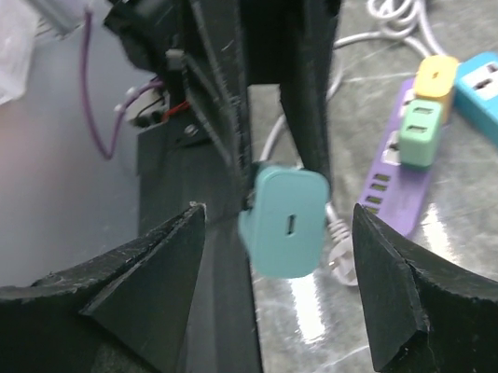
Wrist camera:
Using the usual image convention with the origin at the top-left corner, which has a greater row index: the purple power strip or the yellow plug?
The purple power strip.
Which side should I shove the green charger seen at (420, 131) from, right or left, so it slides out of the frame across the more distant side edge?
Right.
In a left-right flipped copy of this image, is the gripper to the left or right of the purple power strip?
Right.
If this photo were flipped horizontally, would the yellow plug appear on the right or left side of the gripper?
Left.
Ranked by vertical place in the image, with rank 1 nearest the top edge, which of the green charger or the yellow plug has the lower-numbered rank?
The yellow plug.
Suppose the image is mirrored top-to-bottom; is the green charger then positioned higher in it than the purple power strip?
No.
